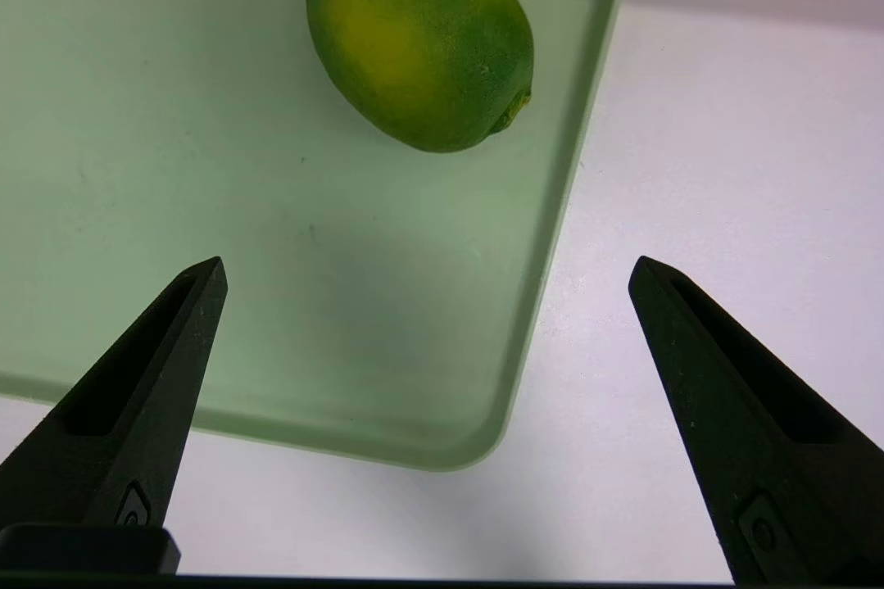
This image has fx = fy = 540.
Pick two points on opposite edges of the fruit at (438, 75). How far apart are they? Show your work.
Physical size ≈ 6.9 cm
Opposite edges: (328, 75), (532, 75)
Size in the image = 532 - 328 = 204 px
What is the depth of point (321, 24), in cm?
17.8
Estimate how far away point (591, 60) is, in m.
0.219
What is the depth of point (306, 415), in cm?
28.7
